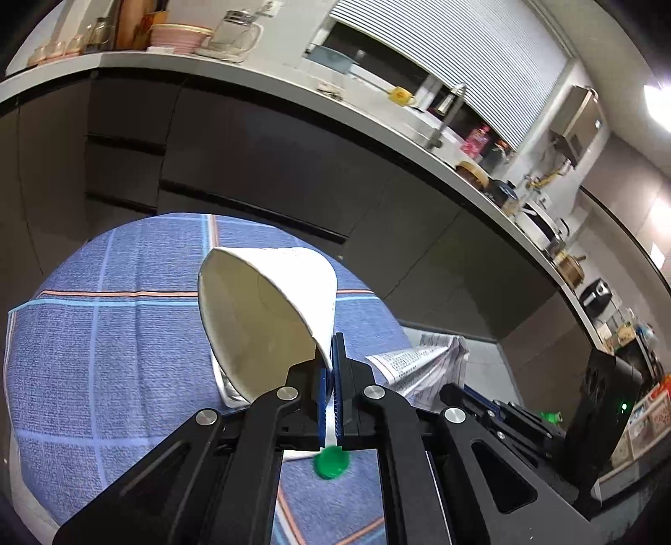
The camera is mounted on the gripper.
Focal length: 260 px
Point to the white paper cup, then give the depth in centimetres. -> (264, 319), 14.0 cm
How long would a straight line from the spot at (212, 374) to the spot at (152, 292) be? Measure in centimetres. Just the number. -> 12.2
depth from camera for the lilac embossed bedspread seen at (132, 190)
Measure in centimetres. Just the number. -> Not in this picture.
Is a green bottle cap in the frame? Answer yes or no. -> Yes.
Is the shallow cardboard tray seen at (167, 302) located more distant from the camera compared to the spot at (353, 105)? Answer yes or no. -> Not in frame.
